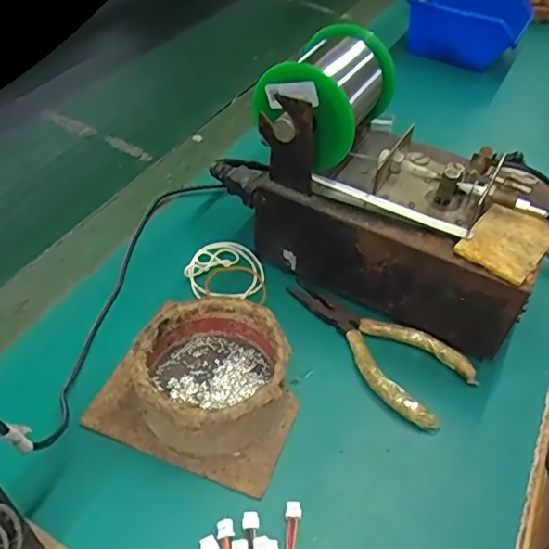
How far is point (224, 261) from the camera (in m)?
0.39
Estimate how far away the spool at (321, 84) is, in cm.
35.3
